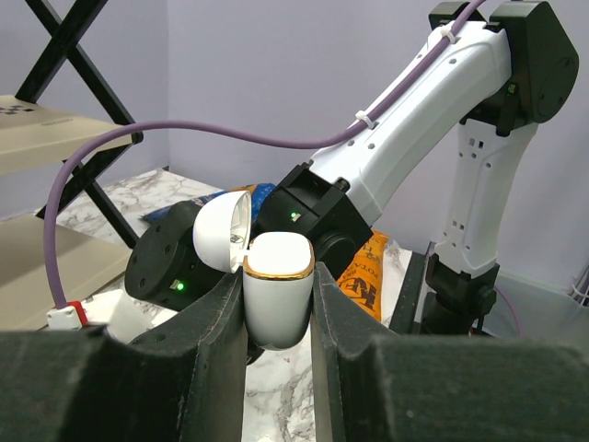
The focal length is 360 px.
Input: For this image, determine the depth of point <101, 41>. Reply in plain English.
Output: Maybe 74.4 cm.
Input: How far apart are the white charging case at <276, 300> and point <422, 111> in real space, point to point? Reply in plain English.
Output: roughly 22.4 cm
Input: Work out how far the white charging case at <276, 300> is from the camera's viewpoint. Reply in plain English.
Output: 10.6 cm, roughly.
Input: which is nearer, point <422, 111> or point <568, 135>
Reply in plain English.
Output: It looks like point <422, 111> is nearer.
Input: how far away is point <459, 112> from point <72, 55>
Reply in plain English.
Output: Best guess: 51.3 cm.
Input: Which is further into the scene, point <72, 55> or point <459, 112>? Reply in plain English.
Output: The farther one is point <72, 55>.
